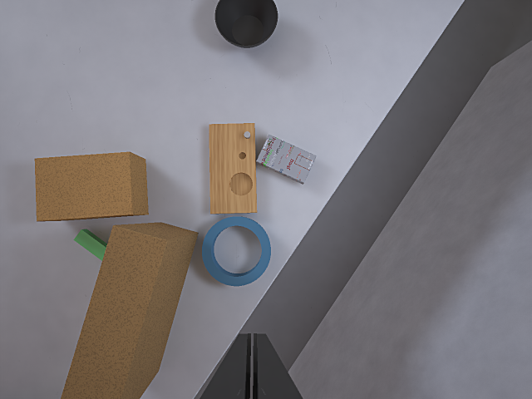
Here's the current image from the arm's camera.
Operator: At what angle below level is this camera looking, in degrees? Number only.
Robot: 87
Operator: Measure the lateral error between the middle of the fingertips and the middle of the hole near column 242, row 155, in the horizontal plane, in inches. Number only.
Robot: 5.8
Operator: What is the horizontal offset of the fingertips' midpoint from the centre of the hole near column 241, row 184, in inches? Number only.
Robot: 4.1
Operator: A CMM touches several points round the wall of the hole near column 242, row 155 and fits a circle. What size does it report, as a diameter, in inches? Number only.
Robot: 0.4
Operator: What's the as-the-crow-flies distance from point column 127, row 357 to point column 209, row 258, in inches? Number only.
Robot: 6.6
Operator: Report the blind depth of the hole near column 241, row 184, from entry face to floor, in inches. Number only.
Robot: 0.3
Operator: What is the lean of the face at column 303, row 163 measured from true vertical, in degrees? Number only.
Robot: 90
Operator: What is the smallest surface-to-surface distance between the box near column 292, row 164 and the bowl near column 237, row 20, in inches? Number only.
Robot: 5.2
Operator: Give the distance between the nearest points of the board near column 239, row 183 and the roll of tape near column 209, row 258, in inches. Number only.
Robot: 0.2
